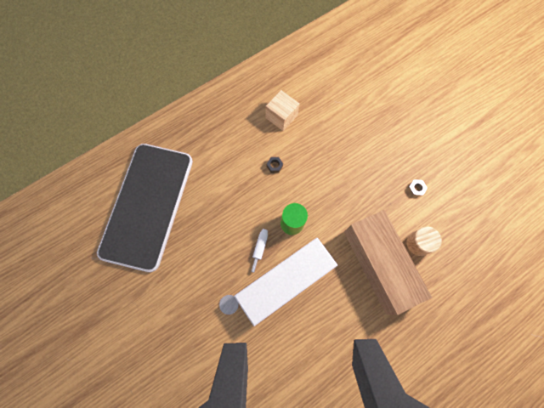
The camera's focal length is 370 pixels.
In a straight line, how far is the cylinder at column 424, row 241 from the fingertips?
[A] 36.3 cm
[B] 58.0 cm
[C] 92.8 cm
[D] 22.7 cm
A
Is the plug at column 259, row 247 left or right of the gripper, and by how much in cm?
left: 1.9 cm
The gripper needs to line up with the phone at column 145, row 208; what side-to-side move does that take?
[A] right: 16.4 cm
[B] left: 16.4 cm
B
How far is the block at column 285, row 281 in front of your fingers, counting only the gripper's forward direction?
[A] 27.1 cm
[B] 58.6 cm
A
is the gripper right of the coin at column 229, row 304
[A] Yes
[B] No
A
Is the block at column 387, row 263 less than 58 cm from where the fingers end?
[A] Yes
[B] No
A
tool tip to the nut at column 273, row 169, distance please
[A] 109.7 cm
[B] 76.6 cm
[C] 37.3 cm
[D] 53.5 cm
C
